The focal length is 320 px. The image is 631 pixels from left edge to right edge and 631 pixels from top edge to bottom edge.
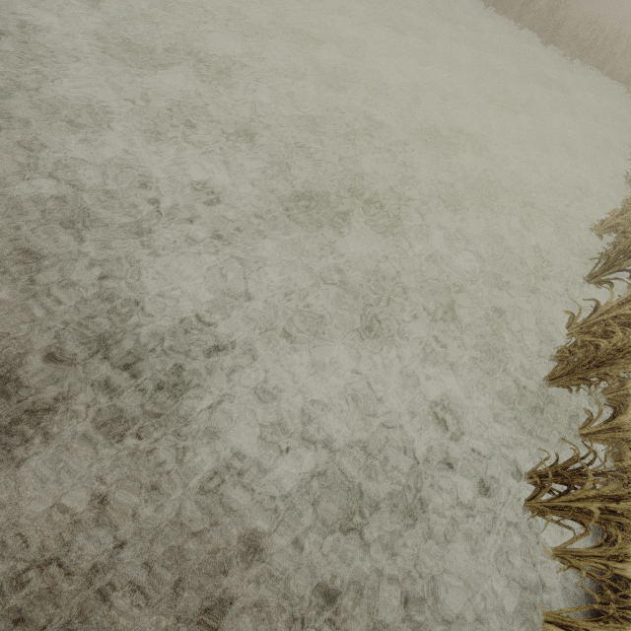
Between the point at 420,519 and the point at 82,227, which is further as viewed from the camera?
the point at 82,227

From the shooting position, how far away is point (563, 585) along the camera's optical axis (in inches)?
151

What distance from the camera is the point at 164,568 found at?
290cm

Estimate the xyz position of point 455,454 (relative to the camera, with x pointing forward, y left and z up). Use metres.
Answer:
(4.32, -1.92, -1.90)

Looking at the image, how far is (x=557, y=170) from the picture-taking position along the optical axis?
10531mm

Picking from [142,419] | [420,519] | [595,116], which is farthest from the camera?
[595,116]

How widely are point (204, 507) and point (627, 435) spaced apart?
17.9 ft

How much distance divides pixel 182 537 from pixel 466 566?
3177 millimetres

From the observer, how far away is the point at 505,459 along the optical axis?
449cm

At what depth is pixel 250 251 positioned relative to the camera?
5.03 m

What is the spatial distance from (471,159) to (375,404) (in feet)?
27.3

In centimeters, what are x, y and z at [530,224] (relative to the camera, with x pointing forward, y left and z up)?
(816, -557, 236)

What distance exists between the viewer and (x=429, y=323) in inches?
212

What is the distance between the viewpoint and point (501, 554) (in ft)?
12.5

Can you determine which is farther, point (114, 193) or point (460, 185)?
point (460, 185)

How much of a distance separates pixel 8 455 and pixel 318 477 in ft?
10.0

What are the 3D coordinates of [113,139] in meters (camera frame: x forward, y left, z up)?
(5.30, 3.39, 2.96)

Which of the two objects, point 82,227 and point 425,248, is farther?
point 425,248

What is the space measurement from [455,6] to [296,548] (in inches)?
988

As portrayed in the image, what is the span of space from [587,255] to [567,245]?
1.91 feet

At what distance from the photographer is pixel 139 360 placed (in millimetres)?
3725

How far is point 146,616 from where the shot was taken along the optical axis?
8.91ft

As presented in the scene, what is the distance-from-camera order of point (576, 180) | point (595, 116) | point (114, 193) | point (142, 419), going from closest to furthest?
point (142, 419) < point (114, 193) < point (576, 180) < point (595, 116)
